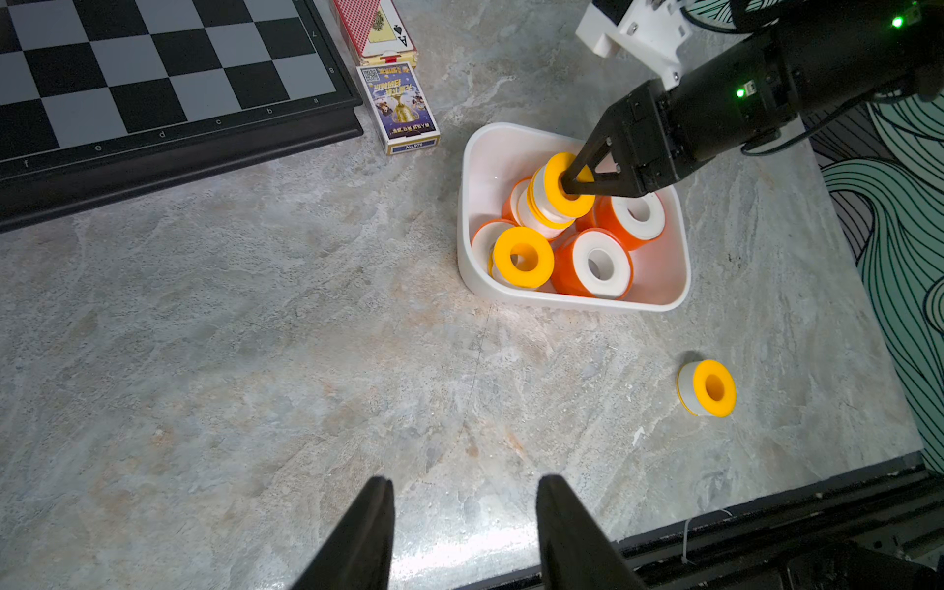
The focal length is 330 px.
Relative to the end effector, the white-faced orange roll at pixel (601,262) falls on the right.
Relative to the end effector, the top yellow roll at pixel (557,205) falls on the right.
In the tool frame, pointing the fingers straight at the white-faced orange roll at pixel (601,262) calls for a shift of 14.0 cm to the right and 3.3 cm down.
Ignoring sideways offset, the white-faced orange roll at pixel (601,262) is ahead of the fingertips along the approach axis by 26.0 cm.
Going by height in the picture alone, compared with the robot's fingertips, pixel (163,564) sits lower.
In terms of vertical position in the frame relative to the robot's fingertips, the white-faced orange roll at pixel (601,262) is further up.
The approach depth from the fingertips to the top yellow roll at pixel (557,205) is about 26.1 cm.
